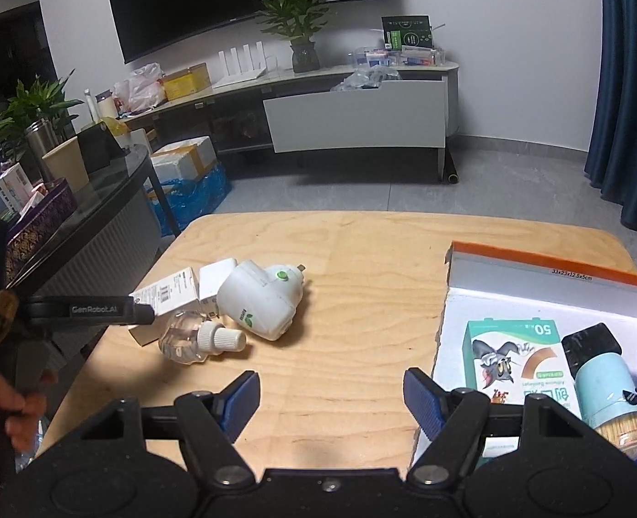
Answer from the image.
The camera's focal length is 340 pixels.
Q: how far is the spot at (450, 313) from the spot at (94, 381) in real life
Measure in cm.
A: 32.9 centimetres
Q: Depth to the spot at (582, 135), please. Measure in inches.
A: 46.0 inches
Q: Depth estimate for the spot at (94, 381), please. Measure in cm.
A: 26.0 centimetres
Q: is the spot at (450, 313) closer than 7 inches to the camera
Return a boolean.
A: False
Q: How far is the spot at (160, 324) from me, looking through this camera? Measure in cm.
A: 28.4 centimetres
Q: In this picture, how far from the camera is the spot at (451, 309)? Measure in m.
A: 0.262 metres
